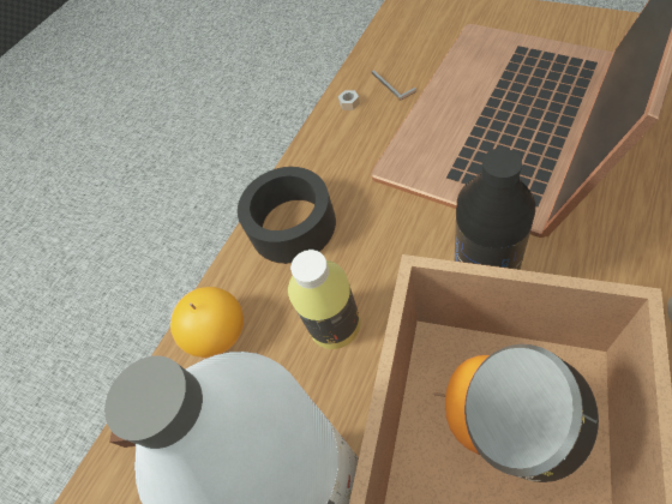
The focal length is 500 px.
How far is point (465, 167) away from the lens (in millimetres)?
588

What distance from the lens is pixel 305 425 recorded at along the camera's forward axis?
24.9cm

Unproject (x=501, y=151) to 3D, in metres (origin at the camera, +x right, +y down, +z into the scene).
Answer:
(0.130, -0.079, 0.379)

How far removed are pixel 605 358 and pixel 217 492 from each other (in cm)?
38.6

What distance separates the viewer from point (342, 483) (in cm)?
33.1

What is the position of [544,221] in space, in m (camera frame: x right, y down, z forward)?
(0.230, -0.034, 0.533)

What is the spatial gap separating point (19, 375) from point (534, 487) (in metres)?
1.254

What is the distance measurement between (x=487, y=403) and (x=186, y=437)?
0.224 m

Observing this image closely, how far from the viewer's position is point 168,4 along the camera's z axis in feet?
6.693

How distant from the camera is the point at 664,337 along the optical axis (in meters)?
0.347

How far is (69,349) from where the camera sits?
128.0 centimetres

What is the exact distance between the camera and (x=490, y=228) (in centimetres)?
40.2

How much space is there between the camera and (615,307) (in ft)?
1.270

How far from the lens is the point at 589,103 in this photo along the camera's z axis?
60.6 centimetres

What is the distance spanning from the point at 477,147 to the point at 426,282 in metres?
0.251

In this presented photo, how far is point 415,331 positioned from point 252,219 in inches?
8.50

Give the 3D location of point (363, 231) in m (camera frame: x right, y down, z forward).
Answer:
(0.033, -0.025, 0.583)

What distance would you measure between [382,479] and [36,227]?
1454mm
